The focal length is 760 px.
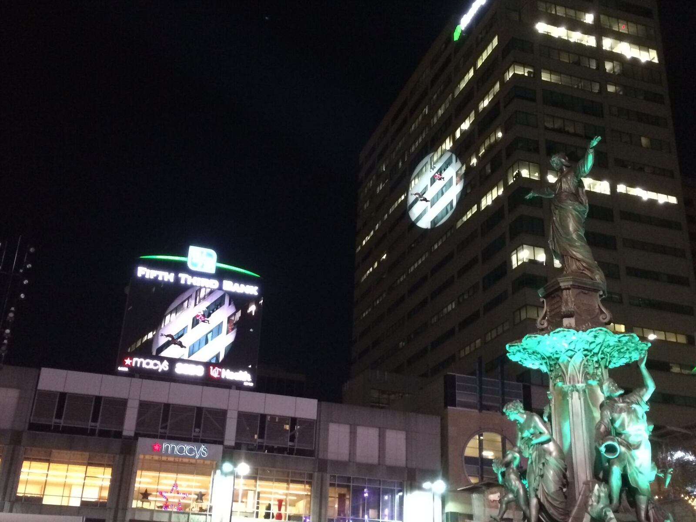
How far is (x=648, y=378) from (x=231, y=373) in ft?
136

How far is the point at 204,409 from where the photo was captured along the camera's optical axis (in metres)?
56.6

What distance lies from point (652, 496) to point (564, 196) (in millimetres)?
9420

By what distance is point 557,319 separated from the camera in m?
23.2

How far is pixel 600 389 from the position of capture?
21688 mm

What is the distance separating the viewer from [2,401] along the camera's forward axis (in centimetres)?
5291

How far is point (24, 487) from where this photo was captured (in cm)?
5103

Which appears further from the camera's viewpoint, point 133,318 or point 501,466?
point 133,318

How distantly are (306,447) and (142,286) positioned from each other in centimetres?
1842

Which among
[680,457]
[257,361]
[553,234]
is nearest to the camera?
[553,234]

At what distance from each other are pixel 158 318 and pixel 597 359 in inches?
1728

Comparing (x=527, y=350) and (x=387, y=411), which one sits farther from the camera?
(x=387, y=411)

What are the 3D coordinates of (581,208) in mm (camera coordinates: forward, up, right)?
(24281, 1679, 7477)

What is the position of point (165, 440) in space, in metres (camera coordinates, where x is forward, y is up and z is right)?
(53.69, -12.74, -12.90)

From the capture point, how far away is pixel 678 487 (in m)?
46.4

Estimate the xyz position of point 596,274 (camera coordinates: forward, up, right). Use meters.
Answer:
(23.55, -0.41, 7.72)

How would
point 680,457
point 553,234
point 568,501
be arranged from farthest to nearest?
point 680,457, point 553,234, point 568,501

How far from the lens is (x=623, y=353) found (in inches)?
878

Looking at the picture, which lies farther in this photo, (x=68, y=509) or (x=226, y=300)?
(x=226, y=300)

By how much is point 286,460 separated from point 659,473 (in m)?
39.8

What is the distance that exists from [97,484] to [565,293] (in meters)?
40.3

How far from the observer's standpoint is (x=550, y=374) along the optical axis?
22.8m

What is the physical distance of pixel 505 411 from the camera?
2153cm
